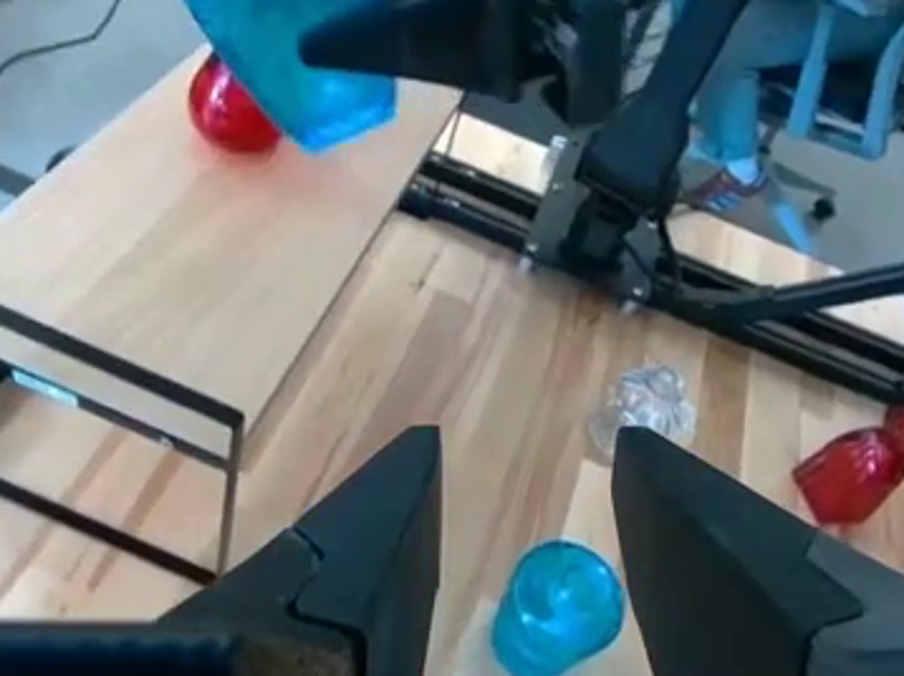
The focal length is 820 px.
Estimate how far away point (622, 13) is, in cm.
26.5
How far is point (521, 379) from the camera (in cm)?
69.7
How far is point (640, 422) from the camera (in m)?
0.64
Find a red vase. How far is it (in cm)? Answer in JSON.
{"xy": [849, 477], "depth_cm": 64.9}
